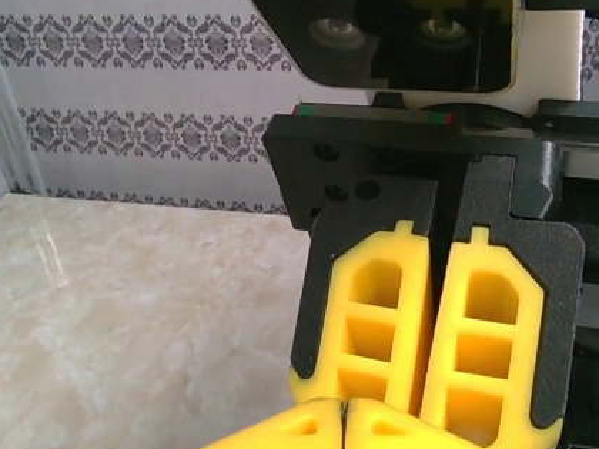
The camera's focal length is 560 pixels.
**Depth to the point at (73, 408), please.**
49.3 centimeters

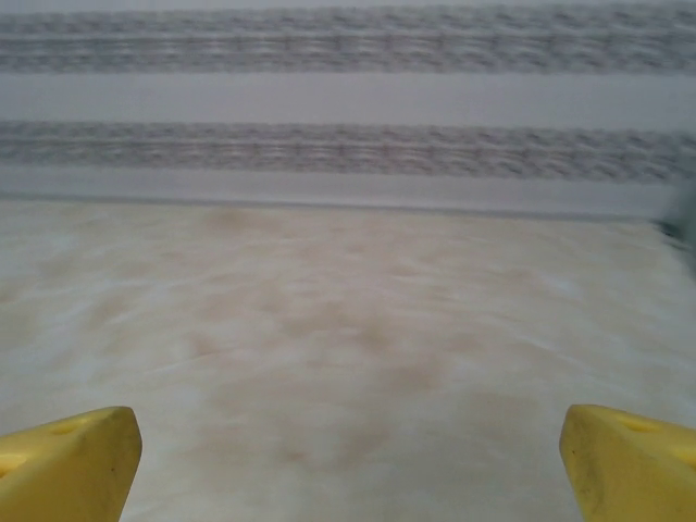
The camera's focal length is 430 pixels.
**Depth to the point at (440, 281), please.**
46.3 centimeters

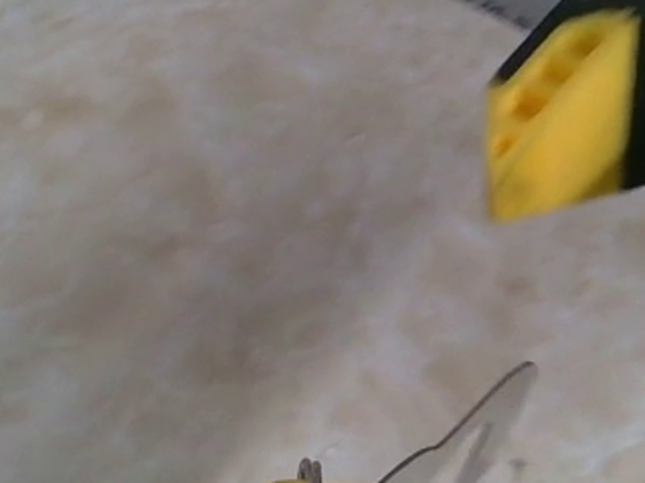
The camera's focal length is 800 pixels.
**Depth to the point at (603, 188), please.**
23.8 centimeters

